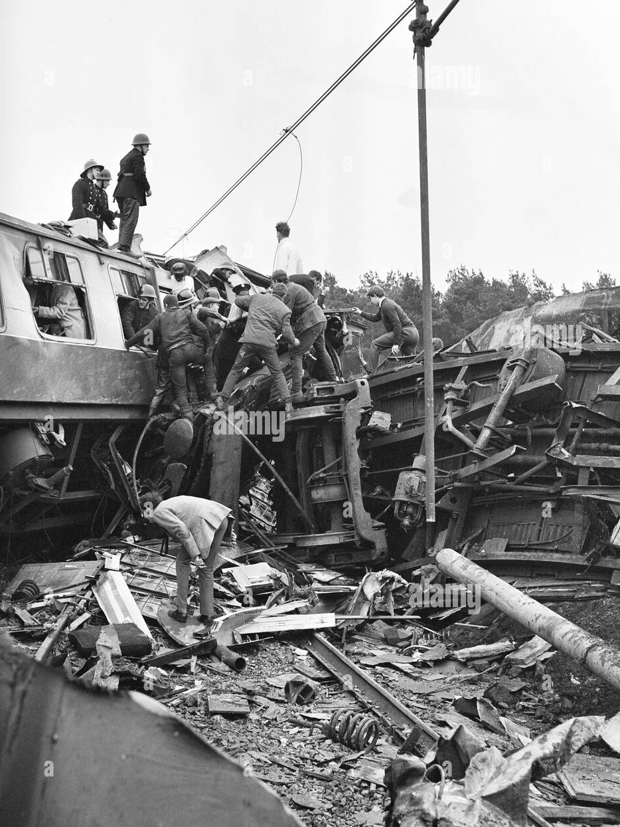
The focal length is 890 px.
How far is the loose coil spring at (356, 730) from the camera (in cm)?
578.9
